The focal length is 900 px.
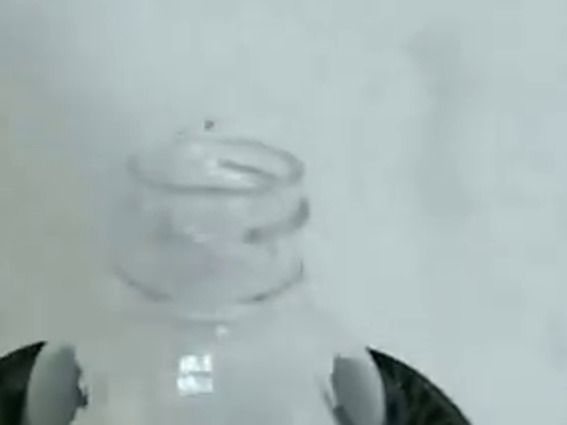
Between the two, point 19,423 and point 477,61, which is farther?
point 477,61

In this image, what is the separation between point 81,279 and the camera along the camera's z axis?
162 millimetres

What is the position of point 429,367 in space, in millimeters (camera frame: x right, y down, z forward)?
(28, 30, 175)

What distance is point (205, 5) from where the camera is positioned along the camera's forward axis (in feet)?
0.492

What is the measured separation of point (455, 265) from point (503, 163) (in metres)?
0.020

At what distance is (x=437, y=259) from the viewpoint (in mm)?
168

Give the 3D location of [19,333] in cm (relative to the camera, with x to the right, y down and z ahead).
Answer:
(-4.9, 2.2, 16.4)

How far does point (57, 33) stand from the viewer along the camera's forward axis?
14.9cm

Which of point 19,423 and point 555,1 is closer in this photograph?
point 19,423

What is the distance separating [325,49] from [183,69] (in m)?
0.024

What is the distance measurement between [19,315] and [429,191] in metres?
0.078

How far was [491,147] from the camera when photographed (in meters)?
0.162

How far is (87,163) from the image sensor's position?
6.15 inches

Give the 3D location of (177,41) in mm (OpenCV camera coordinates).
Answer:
(-18, -28, 151)

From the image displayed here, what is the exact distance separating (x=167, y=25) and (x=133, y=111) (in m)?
0.015

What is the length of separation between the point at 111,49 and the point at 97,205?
0.090 ft

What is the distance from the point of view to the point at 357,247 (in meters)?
0.166

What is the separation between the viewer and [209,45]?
152 millimetres

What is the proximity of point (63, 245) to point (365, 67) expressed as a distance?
6.2cm

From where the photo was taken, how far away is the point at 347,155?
0.526ft
